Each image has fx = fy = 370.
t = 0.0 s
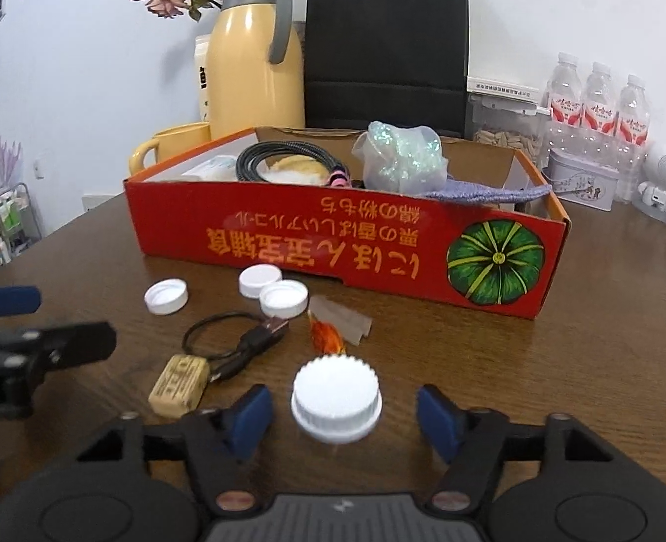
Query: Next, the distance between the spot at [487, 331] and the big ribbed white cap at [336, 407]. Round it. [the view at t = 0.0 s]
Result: I get 4 inches.
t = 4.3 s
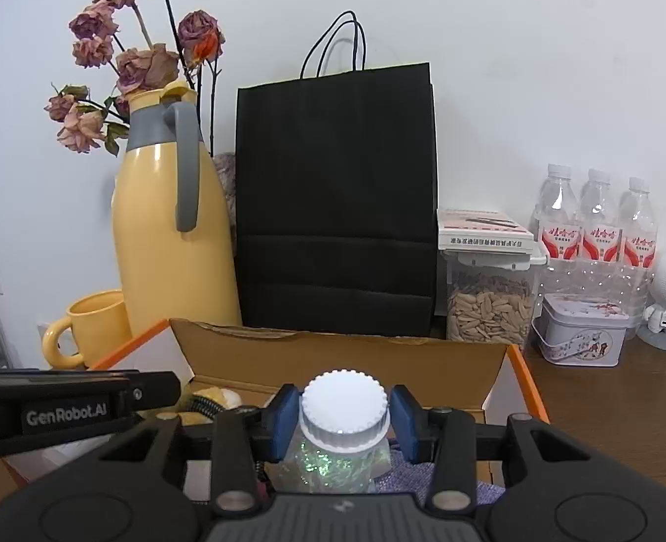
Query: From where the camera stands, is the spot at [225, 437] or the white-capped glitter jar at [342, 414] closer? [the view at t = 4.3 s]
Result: The spot at [225, 437] sits closer.
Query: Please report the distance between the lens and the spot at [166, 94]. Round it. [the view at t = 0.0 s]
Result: Its depth is about 30 inches.
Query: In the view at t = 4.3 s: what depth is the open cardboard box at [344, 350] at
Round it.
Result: I'd say 12 inches.
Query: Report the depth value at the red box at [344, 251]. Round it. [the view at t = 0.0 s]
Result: 9 inches from the camera.
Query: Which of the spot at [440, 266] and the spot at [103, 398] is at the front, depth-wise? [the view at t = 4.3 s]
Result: The spot at [103, 398], by the look of it.
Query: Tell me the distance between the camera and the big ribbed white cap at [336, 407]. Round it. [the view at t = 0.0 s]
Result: The depth is 6 inches.
